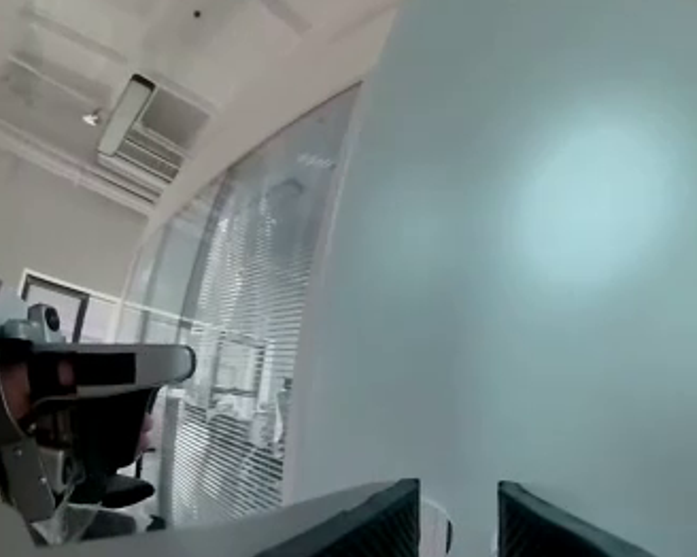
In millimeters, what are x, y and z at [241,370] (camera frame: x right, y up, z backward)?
(-409, -330, -1205)

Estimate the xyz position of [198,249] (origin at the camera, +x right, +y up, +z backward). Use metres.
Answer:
(-0.895, 0.178, -1.981)

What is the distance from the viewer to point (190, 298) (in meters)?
1.833

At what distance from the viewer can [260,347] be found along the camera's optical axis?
1.152m

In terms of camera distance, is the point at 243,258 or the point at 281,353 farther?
the point at 243,258

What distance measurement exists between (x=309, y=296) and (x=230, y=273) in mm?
659

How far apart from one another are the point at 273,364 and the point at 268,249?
473mm

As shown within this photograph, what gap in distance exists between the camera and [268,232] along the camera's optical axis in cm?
138.5

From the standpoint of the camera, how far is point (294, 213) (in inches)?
50.82

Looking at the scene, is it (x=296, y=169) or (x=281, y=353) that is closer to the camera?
(x=281, y=353)

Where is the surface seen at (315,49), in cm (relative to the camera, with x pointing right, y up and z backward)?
(-30.5, 152.5, -205.0)

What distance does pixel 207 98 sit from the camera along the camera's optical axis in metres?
3.293

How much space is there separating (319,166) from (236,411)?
0.962 metres

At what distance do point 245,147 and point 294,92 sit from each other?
17.64 inches

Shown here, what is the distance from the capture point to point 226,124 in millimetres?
2780

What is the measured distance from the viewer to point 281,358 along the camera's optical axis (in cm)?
104.2

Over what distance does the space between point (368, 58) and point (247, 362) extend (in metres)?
1.420

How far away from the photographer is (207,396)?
136.1 cm

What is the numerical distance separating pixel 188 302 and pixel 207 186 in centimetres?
95.4

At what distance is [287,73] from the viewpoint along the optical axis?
2.210 metres
